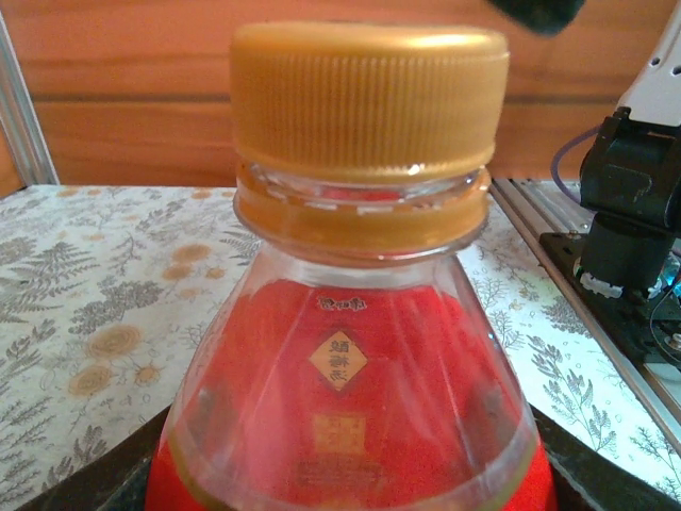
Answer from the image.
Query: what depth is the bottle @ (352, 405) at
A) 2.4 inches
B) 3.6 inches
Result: A)
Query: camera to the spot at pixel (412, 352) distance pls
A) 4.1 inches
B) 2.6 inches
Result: B)
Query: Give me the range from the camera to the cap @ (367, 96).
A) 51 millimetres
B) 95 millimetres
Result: A)
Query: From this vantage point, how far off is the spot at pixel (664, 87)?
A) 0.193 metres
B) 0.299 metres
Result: B)
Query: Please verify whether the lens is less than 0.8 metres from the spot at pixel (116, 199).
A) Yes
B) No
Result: A)
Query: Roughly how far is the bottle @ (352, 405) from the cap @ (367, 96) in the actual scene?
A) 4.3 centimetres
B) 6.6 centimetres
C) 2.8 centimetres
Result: A)
